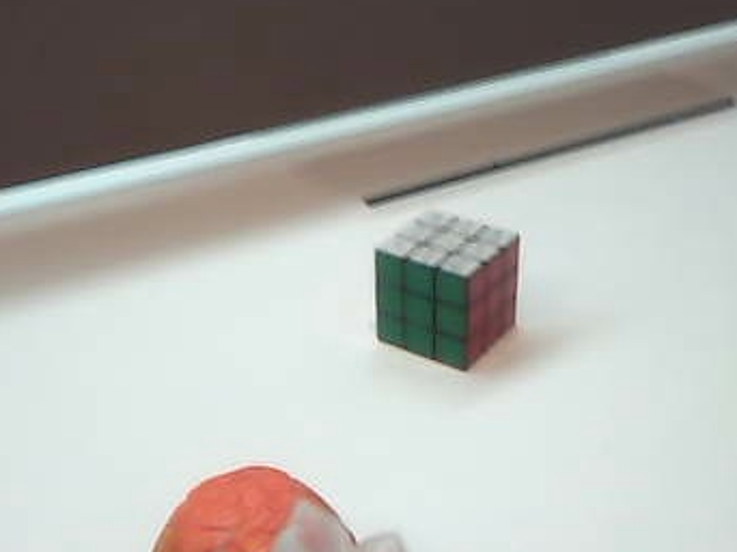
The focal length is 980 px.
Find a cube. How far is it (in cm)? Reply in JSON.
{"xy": [447, 268], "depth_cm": 49.0}
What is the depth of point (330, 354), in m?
0.526
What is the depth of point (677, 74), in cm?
92.2
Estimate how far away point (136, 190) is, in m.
0.728
